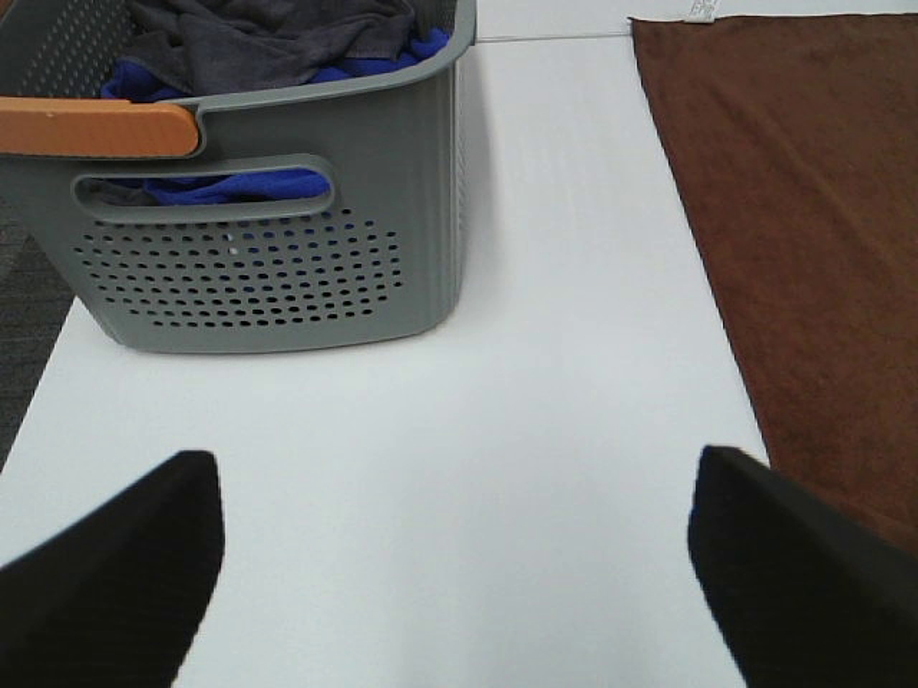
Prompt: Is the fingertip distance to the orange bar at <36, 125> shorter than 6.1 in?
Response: Nope

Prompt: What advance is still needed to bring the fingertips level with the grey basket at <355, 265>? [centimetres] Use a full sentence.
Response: The approach-axis offset between the TCP and the grey basket at <355, 265> is 28 cm.

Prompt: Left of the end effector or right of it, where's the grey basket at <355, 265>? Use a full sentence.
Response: In this image, the grey basket at <355, 265> sits on the gripper's left.

